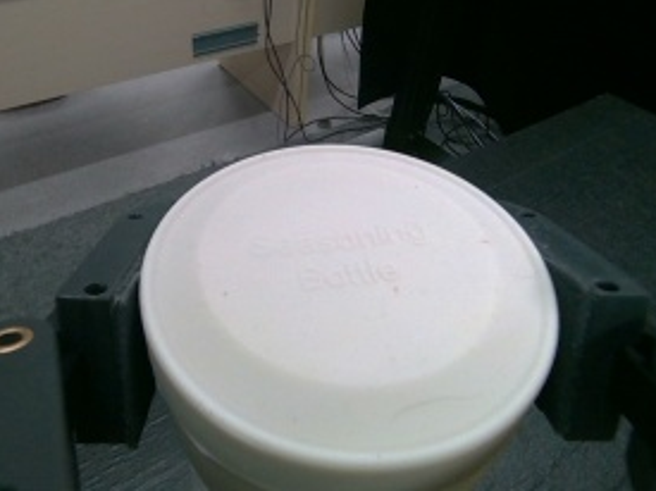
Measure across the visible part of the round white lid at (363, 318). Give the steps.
True size ≈ 5.6 cm
Edge pixels: (141, 318), (557, 318)
Apparent size = 557 - 141 = 416 px
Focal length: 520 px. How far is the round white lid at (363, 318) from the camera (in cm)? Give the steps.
Distance from the camera = focal length × true size / apparent size = 520 × 5.6 / 416 = 7.0 cm
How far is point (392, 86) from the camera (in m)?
1.488
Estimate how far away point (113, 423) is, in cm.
7.6
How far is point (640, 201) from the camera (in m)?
0.333
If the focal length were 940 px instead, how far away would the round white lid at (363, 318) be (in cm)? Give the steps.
Distance from the camera = focal length × true size / apparent size = 940 × 5.6 / 416 = 12.7 cm
